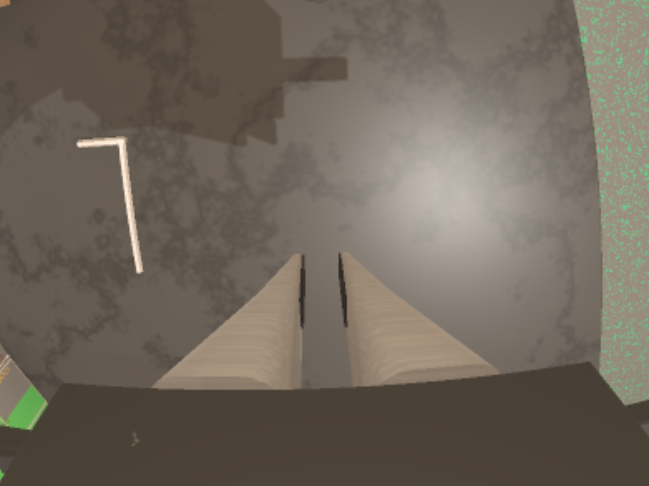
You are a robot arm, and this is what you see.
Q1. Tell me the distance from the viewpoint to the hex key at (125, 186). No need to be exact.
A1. 22 cm

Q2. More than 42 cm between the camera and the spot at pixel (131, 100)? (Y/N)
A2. N

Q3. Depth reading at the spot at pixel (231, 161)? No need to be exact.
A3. 22 cm

